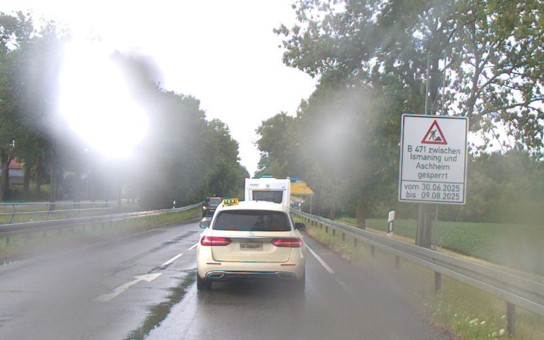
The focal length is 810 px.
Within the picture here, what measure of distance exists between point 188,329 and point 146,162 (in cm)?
6880

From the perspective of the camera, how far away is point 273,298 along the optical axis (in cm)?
1267

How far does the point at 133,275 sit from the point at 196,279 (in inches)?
157

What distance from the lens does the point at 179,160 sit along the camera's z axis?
258ft

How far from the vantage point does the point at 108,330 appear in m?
9.51

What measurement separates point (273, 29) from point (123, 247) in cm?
1074

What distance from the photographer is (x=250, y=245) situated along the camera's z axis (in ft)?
41.9

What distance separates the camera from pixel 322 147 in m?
46.4

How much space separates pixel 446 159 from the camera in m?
24.1

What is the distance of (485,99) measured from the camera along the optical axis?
2676 cm

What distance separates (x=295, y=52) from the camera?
29.8 metres

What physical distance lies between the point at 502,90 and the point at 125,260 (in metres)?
13.7

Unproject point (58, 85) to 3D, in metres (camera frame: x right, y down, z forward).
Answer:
(-14.40, -5.42, 55.09)

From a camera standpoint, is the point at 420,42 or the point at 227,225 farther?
the point at 420,42

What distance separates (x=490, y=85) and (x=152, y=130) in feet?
149

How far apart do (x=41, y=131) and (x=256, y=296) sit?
43755 millimetres

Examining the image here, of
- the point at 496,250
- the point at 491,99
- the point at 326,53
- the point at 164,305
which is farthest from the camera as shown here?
the point at 496,250

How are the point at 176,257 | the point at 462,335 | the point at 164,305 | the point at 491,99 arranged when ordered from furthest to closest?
the point at 491,99 > the point at 176,257 > the point at 164,305 > the point at 462,335

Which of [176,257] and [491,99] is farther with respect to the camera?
[491,99]

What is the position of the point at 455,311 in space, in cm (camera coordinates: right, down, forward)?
(237, 175, 1043)

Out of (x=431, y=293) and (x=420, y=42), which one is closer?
(x=431, y=293)

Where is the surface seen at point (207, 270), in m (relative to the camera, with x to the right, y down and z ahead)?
(-1.02, 1.51, 12.75)

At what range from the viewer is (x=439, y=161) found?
2409cm
